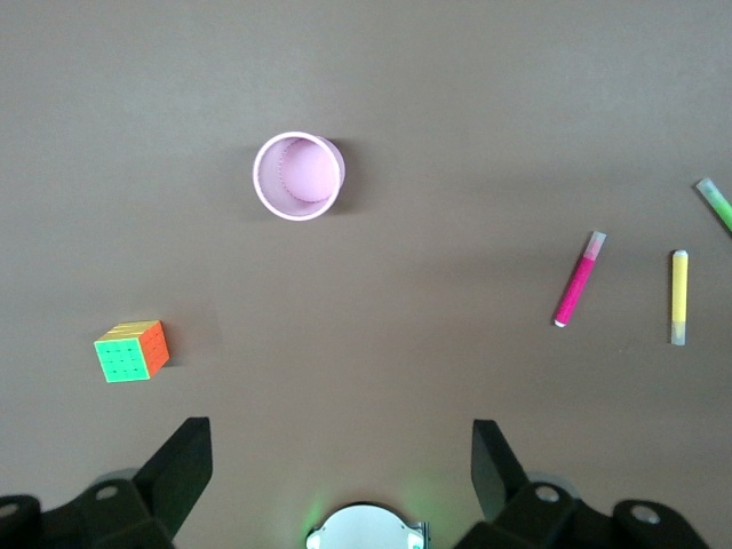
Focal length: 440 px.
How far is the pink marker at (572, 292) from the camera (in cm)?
56.0
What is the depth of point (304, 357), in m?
0.621
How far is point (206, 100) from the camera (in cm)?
52.2
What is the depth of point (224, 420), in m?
0.657
